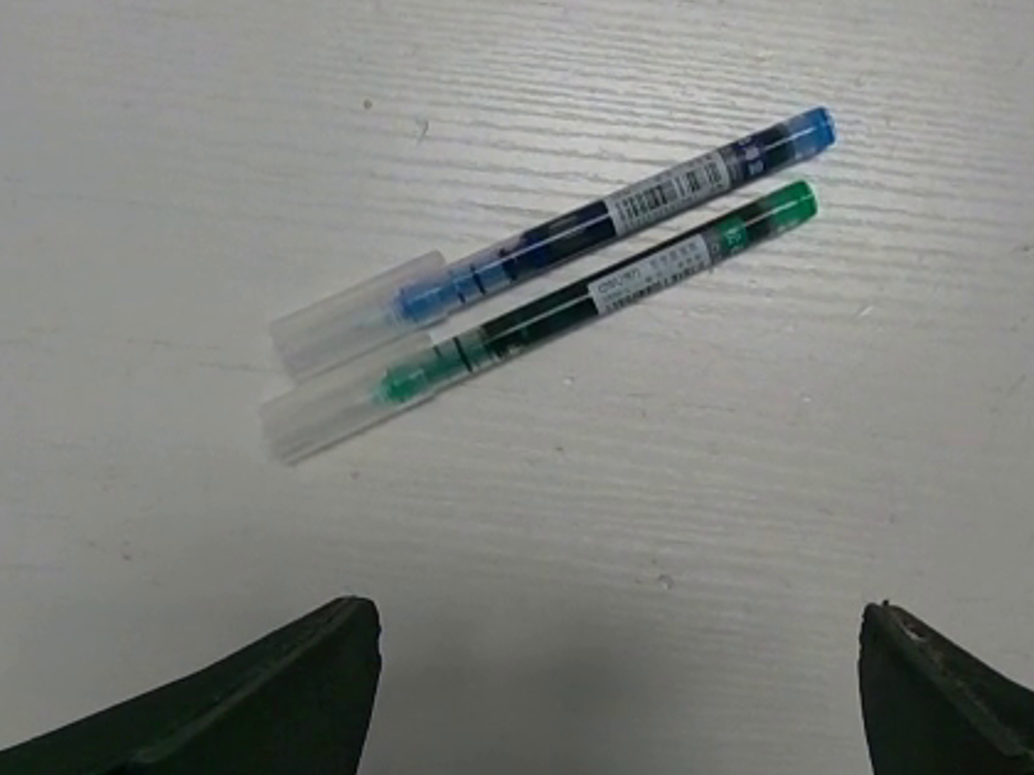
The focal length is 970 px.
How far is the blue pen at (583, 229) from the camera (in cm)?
23.0
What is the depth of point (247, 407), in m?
0.232
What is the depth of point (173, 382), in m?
0.229
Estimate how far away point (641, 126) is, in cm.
23.0
